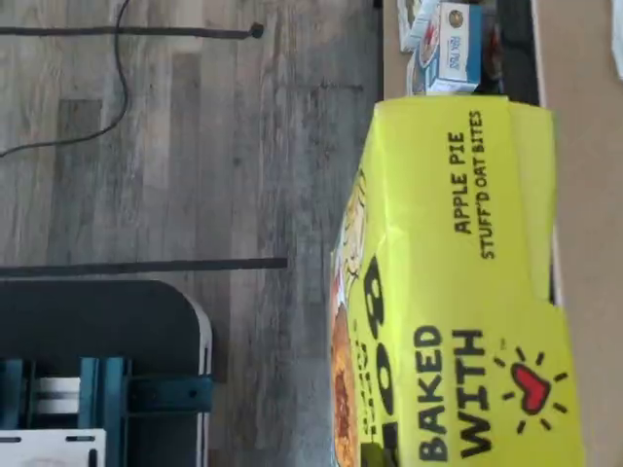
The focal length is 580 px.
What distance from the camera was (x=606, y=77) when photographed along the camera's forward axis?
36.9 cm

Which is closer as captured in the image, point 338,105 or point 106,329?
point 106,329

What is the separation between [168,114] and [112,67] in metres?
0.15

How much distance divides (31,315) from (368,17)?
852mm

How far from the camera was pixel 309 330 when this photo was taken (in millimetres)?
1047

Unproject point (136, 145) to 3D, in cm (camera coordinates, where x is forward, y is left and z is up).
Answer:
(111.4, 34.6, 18.7)

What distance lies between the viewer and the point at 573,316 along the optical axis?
33.5 centimetres

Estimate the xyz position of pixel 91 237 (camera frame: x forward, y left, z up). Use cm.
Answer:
(107.1, 41.6, 1.1)

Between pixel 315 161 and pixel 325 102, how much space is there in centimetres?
12.4

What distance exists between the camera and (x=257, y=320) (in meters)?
1.05

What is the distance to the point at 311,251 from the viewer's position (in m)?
1.08

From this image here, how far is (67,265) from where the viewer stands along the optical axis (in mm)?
1059

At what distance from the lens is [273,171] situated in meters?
1.11

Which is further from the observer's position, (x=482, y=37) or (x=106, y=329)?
(x=482, y=37)

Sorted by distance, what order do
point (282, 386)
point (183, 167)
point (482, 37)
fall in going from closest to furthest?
point (482, 37) → point (282, 386) → point (183, 167)

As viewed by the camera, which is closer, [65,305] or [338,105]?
[65,305]

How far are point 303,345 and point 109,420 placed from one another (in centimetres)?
46.0

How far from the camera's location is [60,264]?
1.06 meters

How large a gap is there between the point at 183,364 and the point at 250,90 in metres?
0.62

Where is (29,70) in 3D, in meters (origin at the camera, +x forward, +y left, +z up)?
(1.140, 0.560, 0.335)

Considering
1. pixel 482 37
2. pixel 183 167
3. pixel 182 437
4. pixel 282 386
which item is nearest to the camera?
pixel 182 437

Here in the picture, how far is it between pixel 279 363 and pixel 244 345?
0.07 meters

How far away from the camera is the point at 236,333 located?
1041 millimetres
